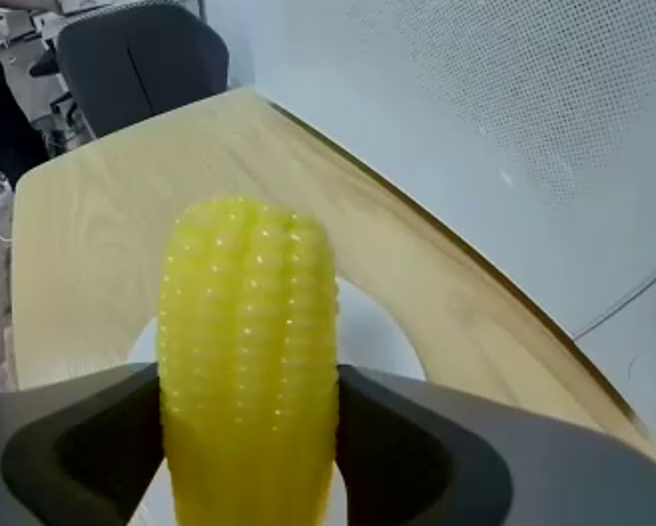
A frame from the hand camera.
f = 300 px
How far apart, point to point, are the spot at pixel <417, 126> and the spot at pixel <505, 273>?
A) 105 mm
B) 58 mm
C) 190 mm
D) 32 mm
A
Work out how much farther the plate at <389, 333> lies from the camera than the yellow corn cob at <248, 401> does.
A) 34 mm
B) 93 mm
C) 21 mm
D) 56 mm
B
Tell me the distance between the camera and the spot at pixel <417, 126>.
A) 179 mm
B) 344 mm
A
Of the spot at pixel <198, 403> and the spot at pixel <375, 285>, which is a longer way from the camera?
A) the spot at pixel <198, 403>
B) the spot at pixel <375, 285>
B
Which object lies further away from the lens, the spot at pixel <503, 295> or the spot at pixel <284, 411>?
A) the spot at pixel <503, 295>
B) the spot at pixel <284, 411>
A
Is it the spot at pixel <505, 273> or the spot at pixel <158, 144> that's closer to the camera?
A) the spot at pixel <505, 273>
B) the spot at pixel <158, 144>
A
